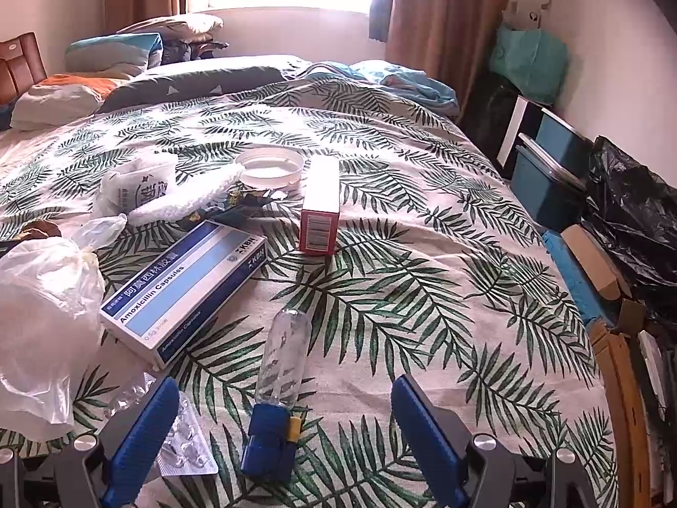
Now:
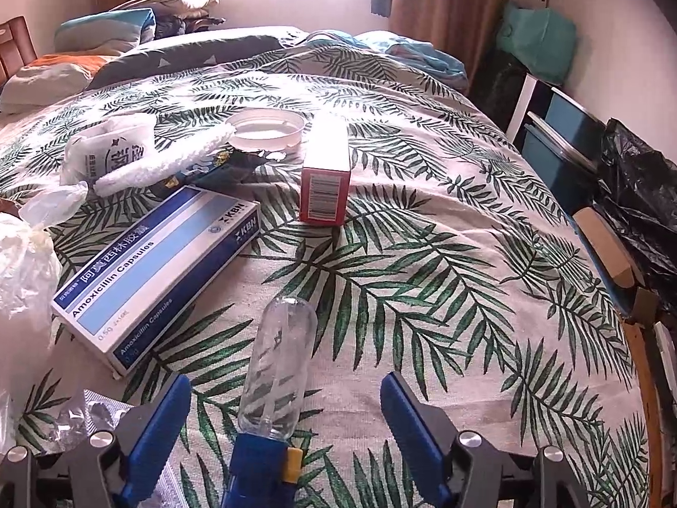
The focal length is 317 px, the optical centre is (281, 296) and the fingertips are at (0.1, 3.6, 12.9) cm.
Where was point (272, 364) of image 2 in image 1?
[279, 359]
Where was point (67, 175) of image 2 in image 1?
[100, 203]
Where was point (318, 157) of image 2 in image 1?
[314, 201]
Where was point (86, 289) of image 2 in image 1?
[131, 302]
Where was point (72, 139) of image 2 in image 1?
[106, 172]
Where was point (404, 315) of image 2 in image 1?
[379, 324]
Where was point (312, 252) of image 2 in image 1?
[309, 276]
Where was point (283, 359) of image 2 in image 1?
[286, 356]
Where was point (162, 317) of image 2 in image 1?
[193, 325]
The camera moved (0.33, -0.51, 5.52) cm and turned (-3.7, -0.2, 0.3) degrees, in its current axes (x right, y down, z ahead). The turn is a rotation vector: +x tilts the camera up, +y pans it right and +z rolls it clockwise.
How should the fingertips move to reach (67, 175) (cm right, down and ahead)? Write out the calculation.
In image 1: (100, 203)
Lens distortion: too large to triangulate
Depth by eye ≈ 22.0 cm
Right of the camera ≈ -19.2 cm
Down from the camera ≈ -10.9 cm
Offset = (right, down, depth) - fingertips = (-19.2, -10.9, 22.0) - (0.1, 3.6, 12.9) = (-19.3, -14.5, 9.1) cm
Between the fingers? no
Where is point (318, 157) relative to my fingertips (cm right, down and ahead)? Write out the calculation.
In image 1: (314, 201)
Lens distortion: too large to triangulate
Depth by eye ≈ 19.4 cm
Right of the camera ≈ 2.4 cm
Down from the camera ≈ -9.2 cm
Offset = (right, down, depth) - fingertips = (2.4, -9.2, 19.4) - (0.1, 3.6, 12.9) = (2.3, -12.8, 6.5) cm
Between the fingers? no
